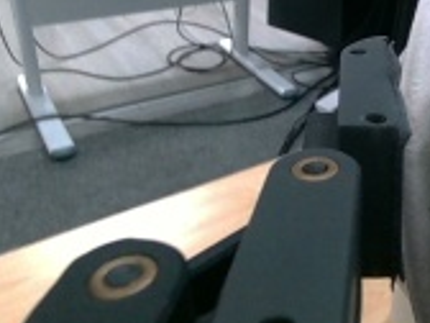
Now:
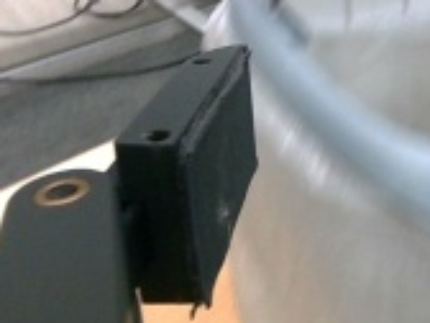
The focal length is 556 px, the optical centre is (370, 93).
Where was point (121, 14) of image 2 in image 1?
[207, 70]
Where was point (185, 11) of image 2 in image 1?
[265, 72]
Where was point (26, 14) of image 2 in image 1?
[126, 62]
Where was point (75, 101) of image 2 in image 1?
[163, 143]
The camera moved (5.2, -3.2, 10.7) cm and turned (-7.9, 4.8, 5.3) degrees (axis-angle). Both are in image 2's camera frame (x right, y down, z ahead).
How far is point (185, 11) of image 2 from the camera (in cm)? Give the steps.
Same point in image 1: (265, 72)
Lens distortion: small
With the camera's turn undone = (265, 72) rotated by (7.9, -4.8, -5.3) degrees = (209, 6)
Shift in x = 209 − 185 = 24 px
Pixels from centre = 209 − 370 = -161 px
Depth = (focal length × move right − pixels from centre × move ahead) ÷ shift = (556 × 5.2 − (-161) × 10.7) ÷ 24 = (2891.2 − (-1722.7)) ÷ 24 = 4613.9 ÷ 24 = 192.2 cm
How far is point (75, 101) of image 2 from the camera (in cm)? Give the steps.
Same point in image 1: (163, 143)
Lens distortion: small
With the camera's turn undone = (163, 143) rotated by (7.9, -4.8, -5.3) degrees = (112, 88)
Shift in x = 112 − 75 = 37 px
Pixels from centre = 112 − 370 = -258 px
Depth = (focal length × move right − pixels from centre × move ahead) ÷ shift = (556 × 5.2 − (-258) × 10.7) ÷ 37 = (2891.2 − (-2760.6)) ÷ 37 = 5651.8 ÷ 37 = 152.8 cm
